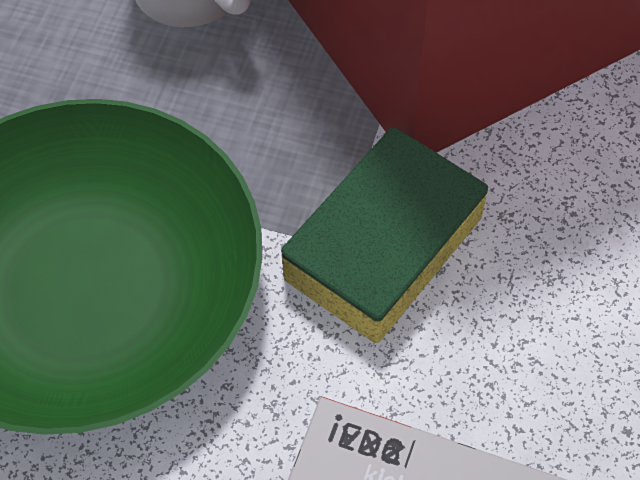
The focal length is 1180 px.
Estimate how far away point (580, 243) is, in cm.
64.1
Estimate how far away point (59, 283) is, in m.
0.627
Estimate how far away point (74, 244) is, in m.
0.639
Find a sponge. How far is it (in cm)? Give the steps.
Pixel: (383, 233)
Endpoints: (322, 305), (443, 158)
Size in pixels = √((443 - 322)² + (305 - 158)²) = 190 px
True size ≈ 10.2 cm
Distance = focal length · true size / size in pixels = 1180 · 10.2 / 190 = 63.3 cm
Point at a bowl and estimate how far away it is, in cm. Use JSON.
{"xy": [115, 262], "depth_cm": 63.3}
